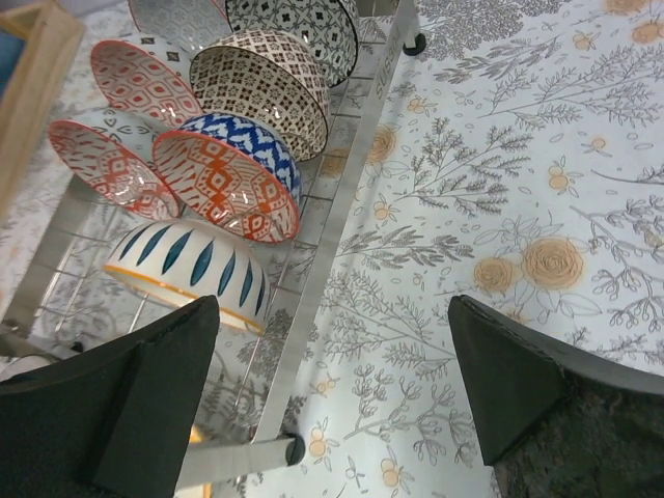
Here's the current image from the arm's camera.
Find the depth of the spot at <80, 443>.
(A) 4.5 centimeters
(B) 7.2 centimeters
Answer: B
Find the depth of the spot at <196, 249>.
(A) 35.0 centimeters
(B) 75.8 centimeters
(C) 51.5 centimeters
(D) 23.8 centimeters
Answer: D
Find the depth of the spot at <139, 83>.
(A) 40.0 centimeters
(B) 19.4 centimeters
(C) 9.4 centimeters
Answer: A
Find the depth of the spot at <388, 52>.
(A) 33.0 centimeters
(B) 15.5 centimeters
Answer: A
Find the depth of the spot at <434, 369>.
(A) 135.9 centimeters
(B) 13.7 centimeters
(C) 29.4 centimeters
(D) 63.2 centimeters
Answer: C
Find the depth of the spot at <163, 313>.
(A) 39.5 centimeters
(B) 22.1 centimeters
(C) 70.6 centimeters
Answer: A
